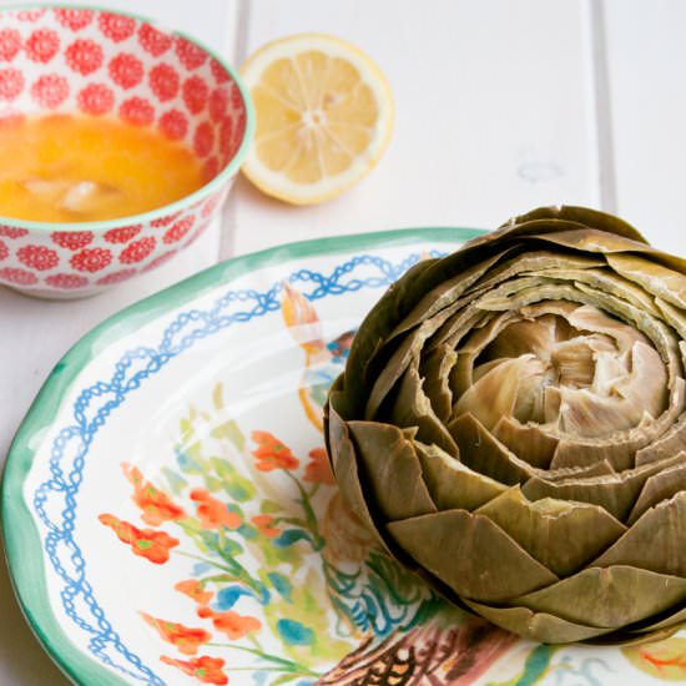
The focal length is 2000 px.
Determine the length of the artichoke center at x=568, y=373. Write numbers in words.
Two inches
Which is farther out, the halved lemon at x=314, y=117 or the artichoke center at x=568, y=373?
The halved lemon
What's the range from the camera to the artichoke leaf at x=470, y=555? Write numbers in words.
Twenty-one inches
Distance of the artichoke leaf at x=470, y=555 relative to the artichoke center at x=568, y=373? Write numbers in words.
Two inches
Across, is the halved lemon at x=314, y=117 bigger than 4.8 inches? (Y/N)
N
